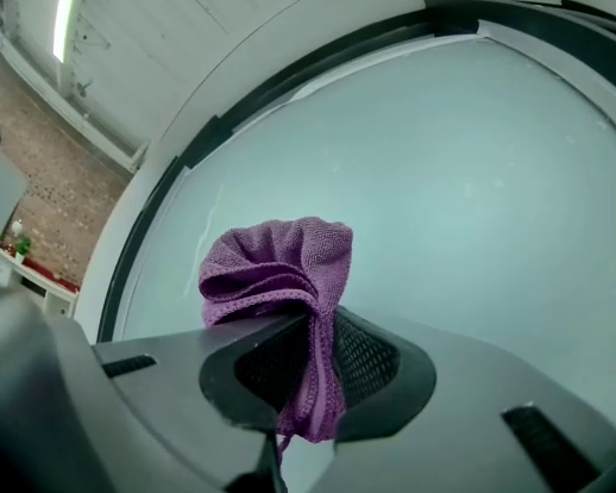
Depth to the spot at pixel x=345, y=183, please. 0.222 m.
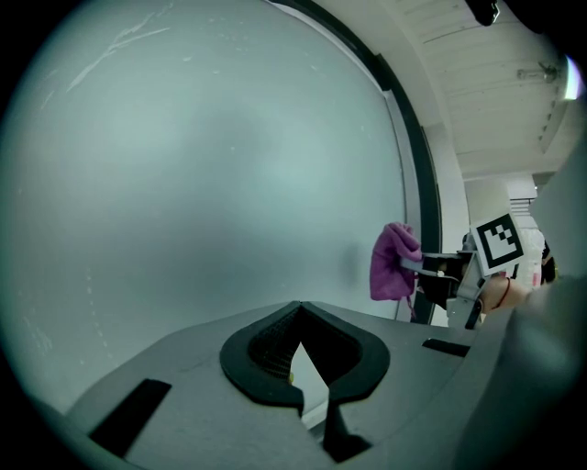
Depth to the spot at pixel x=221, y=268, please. 0.113 m.
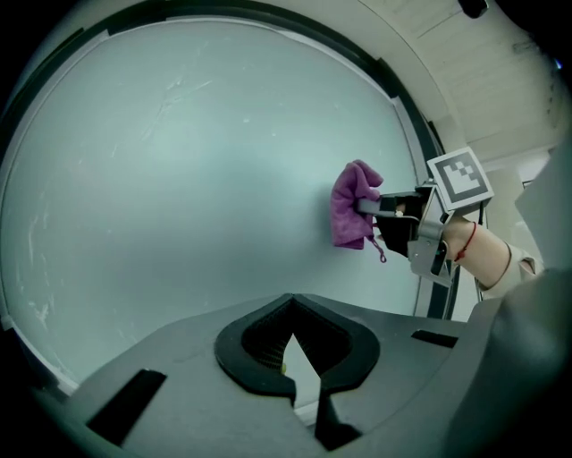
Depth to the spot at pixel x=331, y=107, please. 0.245 m.
